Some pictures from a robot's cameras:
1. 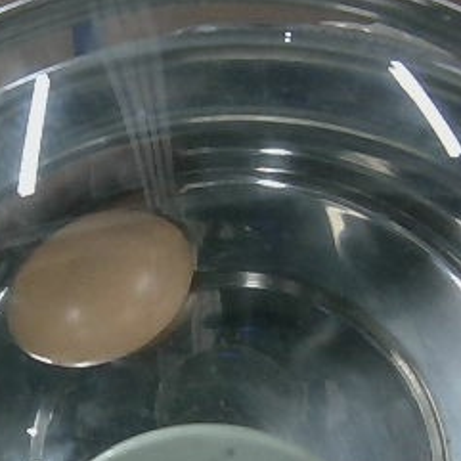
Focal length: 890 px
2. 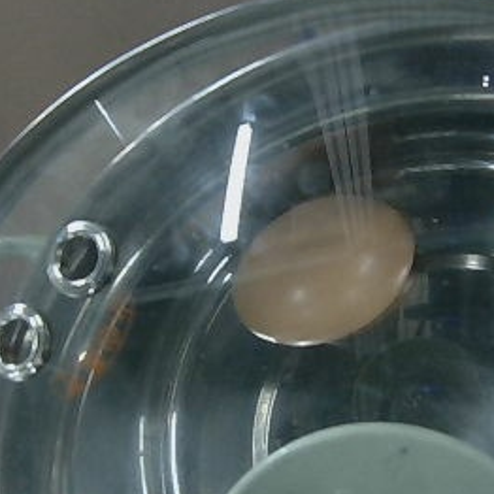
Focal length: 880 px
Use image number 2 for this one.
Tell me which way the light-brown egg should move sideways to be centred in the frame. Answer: left
